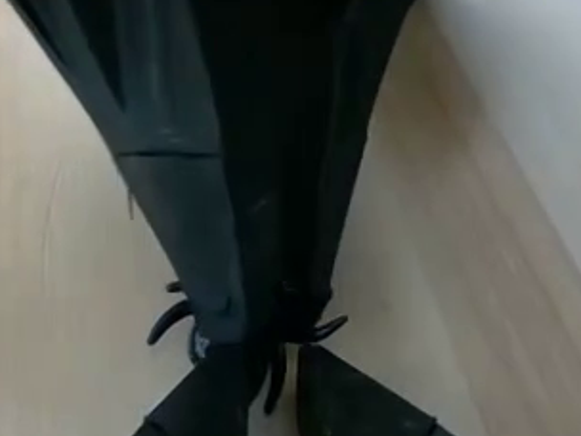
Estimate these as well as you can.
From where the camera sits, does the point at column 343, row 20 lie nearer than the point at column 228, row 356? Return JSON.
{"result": true}
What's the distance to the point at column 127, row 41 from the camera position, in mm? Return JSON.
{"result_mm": 77}
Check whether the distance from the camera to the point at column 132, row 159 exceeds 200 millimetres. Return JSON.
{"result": false}
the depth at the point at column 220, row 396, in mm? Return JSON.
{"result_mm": 81}
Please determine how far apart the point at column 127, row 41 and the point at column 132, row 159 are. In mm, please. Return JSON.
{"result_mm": 18}
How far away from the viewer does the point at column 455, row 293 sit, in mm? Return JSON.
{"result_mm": 127}
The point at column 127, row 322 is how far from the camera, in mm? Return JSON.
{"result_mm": 112}
